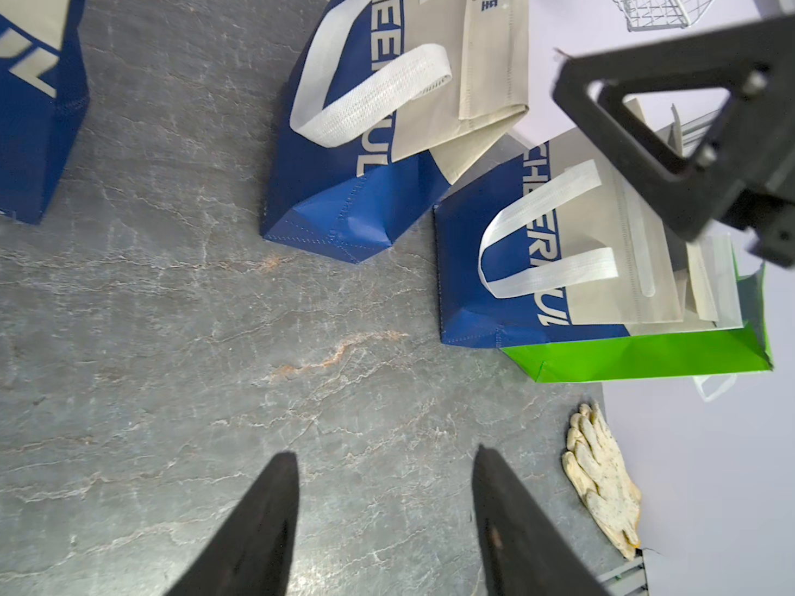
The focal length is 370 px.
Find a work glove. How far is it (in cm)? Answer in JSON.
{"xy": [601, 485], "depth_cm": 60.9}
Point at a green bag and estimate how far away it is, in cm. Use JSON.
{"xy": [643, 351], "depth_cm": 43.1}
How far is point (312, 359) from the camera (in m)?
0.372
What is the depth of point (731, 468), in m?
0.599
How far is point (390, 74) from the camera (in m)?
0.228
